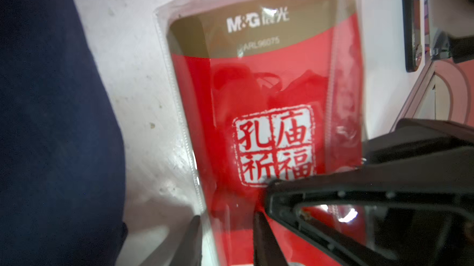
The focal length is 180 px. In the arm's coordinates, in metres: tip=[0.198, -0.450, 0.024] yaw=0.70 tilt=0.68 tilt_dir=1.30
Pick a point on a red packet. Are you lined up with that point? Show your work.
Red packet: pixel (262, 92)
Spot straight below the gripper: (216, 224)
Offset right in the picture ≈ 0.014 m
Offset up in the picture ≈ 0.066 m
Picture right, in the arm's axes = (cos(yaw), sin(yaw)) = (cos(0.70), sin(0.70)) = (0.765, 0.644)
Picture up, in the arm's axes = (-sin(yaw), cos(yaw)) = (-0.644, 0.765)
Move = offset right × picture right + offset up × picture up = 0.014 × (0.765, 0.644) + 0.066 × (-0.644, 0.765) = (-0.032, 0.060) m
Goal = tip + move = (0.198, -0.450) + (-0.032, 0.060) = (0.166, -0.390) m
Distance to move = √((-0.032)² + 0.060²) = 0.068 m
Lined up (within 0.02 m)? 0.068 ≥ 0.02, so no
